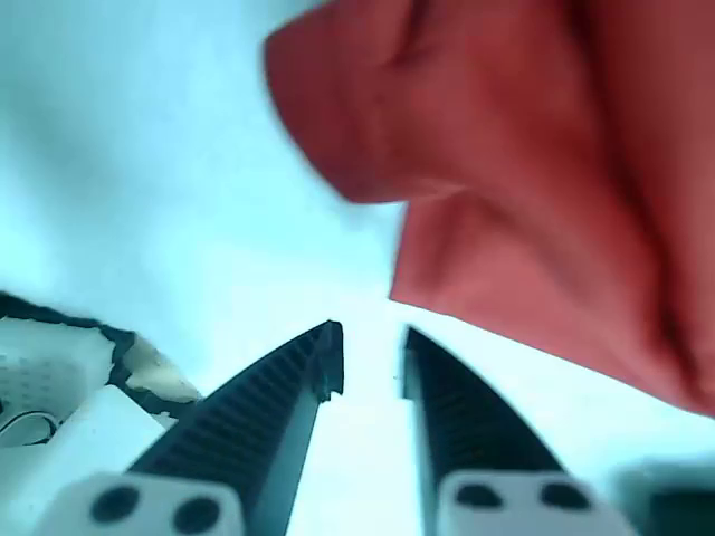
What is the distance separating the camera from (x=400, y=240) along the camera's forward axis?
0.436 ft

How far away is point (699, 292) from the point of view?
0.12m

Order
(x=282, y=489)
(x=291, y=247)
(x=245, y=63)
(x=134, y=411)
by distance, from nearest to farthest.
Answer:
1. (x=282, y=489)
2. (x=245, y=63)
3. (x=291, y=247)
4. (x=134, y=411)

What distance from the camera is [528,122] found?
10.8cm

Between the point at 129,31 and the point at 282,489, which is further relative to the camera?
the point at 129,31

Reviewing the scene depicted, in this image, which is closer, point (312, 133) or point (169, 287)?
point (312, 133)

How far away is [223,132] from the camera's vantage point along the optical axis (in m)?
0.13

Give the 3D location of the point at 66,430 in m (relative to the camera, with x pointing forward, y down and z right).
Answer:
(0.185, 0.059, -0.111)

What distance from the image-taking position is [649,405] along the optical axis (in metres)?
0.14

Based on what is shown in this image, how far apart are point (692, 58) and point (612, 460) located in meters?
0.12

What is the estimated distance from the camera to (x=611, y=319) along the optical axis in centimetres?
12.8

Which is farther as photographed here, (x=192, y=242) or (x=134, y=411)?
(x=134, y=411)

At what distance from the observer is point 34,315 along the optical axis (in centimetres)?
19.1

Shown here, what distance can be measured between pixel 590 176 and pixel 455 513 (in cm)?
7.6

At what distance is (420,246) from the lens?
0.434ft

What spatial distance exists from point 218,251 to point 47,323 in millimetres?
89

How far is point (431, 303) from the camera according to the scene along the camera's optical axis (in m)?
0.14

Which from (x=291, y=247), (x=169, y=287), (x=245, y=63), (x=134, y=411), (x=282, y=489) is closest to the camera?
(x=282, y=489)

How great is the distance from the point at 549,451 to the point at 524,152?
6.2 centimetres

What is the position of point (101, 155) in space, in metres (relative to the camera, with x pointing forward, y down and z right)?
(0.142, -0.032, -0.075)

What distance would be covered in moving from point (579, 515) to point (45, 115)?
0.16m

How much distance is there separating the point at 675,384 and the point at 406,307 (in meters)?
0.07

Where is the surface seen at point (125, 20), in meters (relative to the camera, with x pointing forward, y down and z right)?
(0.119, -0.058, -0.057)
